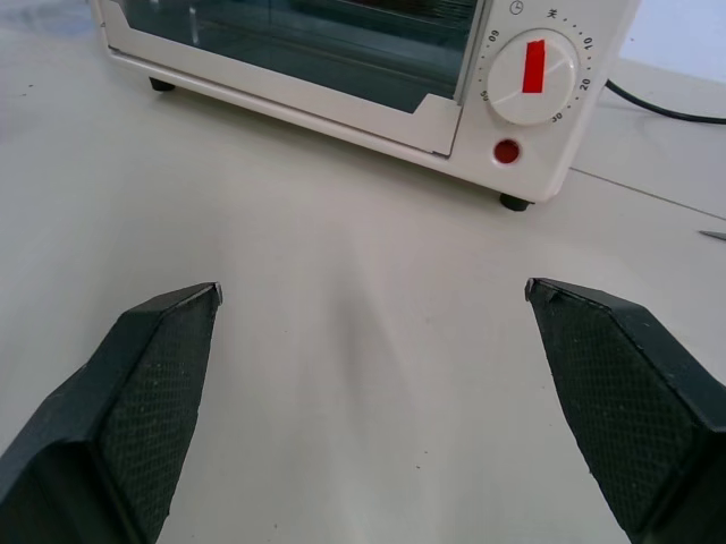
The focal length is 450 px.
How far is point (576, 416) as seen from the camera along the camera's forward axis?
82 millimetres

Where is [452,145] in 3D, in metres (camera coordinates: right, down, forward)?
(0.050, -0.066, 0.235)

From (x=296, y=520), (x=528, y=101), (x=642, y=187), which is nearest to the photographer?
(x=296, y=520)

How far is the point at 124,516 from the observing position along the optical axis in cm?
6.1

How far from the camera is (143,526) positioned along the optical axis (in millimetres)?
64

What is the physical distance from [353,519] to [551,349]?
0.255ft

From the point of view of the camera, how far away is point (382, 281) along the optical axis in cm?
21.0

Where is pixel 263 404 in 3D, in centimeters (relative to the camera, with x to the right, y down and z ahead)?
(-3.3, 4.7, 15.7)

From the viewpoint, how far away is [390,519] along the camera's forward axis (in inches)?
5.07

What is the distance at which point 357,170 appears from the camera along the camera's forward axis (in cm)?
27.8

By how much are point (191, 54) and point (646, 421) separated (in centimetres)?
30.1

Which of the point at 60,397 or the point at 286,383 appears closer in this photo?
the point at 60,397

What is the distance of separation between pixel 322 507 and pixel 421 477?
0.103ft

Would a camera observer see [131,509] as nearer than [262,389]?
Yes

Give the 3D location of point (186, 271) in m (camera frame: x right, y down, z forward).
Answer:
(-0.077, 0.000, 0.201)

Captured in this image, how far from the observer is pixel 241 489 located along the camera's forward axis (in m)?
0.133

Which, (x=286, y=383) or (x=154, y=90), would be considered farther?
(x=154, y=90)

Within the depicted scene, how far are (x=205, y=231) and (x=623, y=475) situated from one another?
20.2 centimetres

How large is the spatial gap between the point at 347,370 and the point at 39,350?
0.378 ft

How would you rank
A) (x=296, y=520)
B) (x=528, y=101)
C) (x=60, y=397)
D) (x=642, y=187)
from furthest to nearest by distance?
(x=642, y=187) > (x=528, y=101) > (x=296, y=520) > (x=60, y=397)

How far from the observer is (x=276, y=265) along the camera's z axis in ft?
0.691

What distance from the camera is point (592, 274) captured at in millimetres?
220

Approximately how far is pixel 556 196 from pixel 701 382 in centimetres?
23.3
